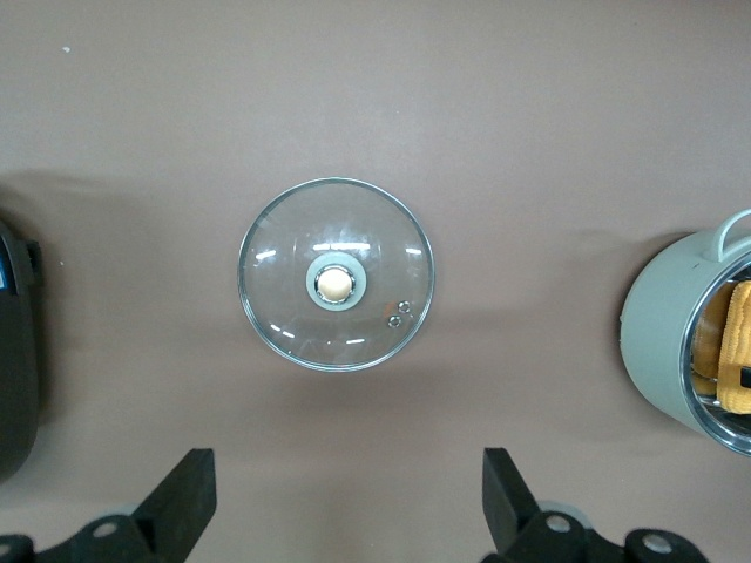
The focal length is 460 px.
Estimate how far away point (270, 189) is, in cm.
54.4
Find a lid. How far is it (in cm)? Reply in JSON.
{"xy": [337, 276], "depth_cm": 51.4}
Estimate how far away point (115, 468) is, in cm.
59.0
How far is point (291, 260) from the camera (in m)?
0.556
